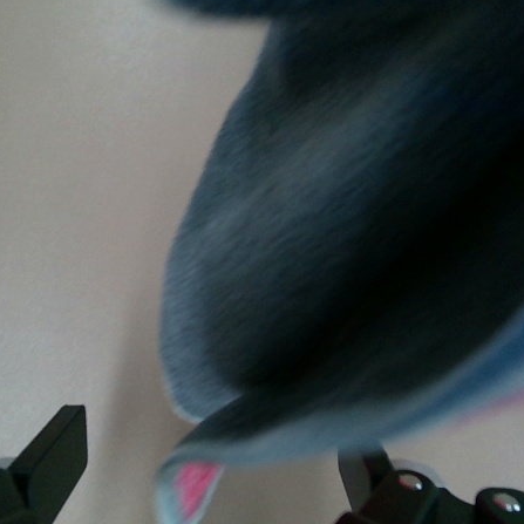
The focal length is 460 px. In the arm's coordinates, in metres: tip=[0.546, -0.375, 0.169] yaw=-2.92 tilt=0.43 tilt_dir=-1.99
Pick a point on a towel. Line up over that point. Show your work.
Towel: at (392, 263)
Going straight down, the gripper lands at: (214, 419)
Offset right in the picture: about 0.022 m
Offset up in the picture: about 0.039 m
Picture right, in the arm's axes = (cos(yaw), sin(yaw)) = (cos(-2.92), sin(-2.92)) = (-0.976, -0.220)
Picture up, in the arm's axes = (-sin(yaw), cos(yaw)) = (0.220, -0.976)
Move = offset right * picture right + offset up * picture up = 0.022 * (-0.976, -0.220) + 0.039 * (0.220, -0.976) = (-0.013, -0.043) m
Target = tip + move = (0.546, -0.375) + (-0.013, -0.043) = (0.533, -0.418) m
Length of the move = sqrt((-0.013)^2 + (-0.043)^2) = 0.045 m
Lined up to begin with (within 0.02 m)? 0.045 >= 0.02, so no
